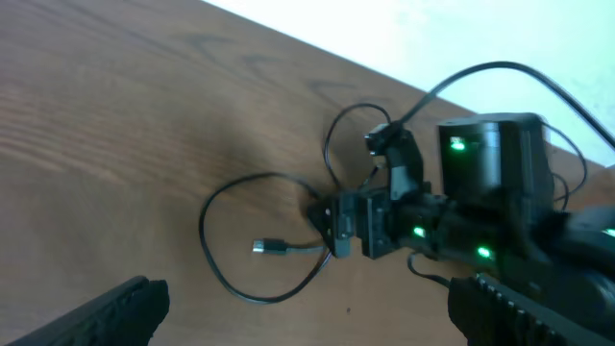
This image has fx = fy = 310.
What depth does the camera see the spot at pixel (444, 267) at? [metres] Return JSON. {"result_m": 0.468}
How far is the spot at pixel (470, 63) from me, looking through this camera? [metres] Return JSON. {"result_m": 0.595}
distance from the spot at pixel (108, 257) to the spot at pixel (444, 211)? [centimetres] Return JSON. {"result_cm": 31.7}
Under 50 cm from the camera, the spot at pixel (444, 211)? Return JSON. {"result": true}
